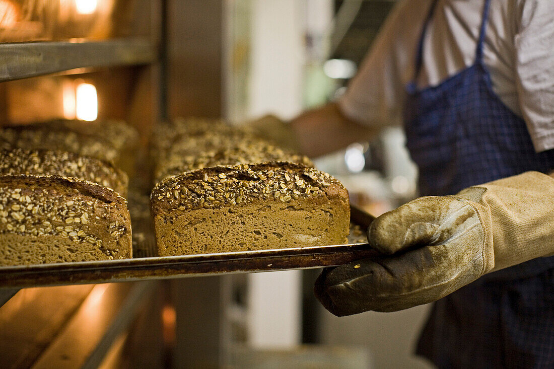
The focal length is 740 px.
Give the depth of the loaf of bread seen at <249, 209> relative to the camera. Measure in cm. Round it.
About 88 cm.
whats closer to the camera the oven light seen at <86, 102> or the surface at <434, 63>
The surface at <434, 63>, it seems.
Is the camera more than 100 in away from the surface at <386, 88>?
nope
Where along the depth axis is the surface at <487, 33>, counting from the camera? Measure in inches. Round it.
I'd estimate 42 in.
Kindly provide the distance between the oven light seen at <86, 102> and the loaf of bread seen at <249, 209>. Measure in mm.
They're about 614 mm apart.
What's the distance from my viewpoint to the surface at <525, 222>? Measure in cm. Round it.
It's roughly 88 cm from the lens.
